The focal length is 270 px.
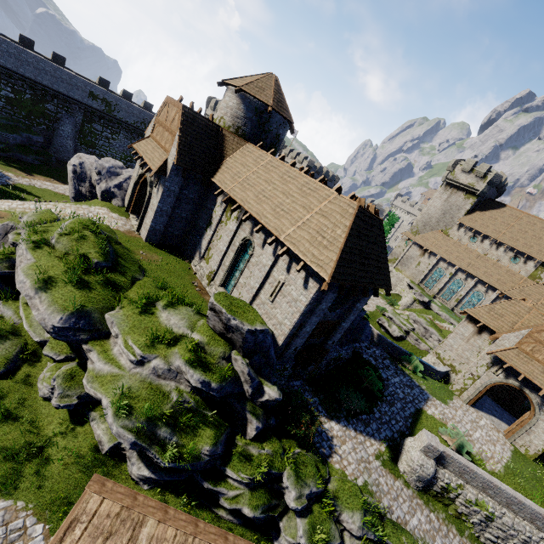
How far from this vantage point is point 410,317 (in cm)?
3353

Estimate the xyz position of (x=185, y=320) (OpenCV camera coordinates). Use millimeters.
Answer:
(-3836, 2135, 12094)

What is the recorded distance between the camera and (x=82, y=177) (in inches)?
881

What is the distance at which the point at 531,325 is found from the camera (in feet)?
74.3

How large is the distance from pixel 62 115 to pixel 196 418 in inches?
1644

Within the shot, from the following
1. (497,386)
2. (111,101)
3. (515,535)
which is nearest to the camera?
(515,535)

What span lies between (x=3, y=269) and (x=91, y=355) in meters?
7.40

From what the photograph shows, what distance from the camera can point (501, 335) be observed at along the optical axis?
70.5 ft

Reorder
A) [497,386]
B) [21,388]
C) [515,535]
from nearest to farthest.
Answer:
[21,388]
[515,535]
[497,386]

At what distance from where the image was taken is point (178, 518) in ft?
19.4

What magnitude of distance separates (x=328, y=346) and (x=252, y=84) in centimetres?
1844

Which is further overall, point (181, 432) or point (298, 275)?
point (298, 275)

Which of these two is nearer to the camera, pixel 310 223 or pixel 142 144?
pixel 310 223

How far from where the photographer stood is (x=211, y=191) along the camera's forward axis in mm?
19328

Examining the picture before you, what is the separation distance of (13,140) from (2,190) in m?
11.0

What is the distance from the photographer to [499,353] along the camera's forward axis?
21.0m

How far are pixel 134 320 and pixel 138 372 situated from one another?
2.17 metres

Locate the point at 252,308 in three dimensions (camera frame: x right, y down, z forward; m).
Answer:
(-0.87, 1.58, 11.91)

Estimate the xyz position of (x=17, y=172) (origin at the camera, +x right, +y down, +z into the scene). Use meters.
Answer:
(-25.68, -10.07, 27.44)

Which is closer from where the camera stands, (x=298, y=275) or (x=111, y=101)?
(x=298, y=275)

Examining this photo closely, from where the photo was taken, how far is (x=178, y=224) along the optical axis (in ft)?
65.7

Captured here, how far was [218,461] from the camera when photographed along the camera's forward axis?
10.8 metres

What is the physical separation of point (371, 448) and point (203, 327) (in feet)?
40.9
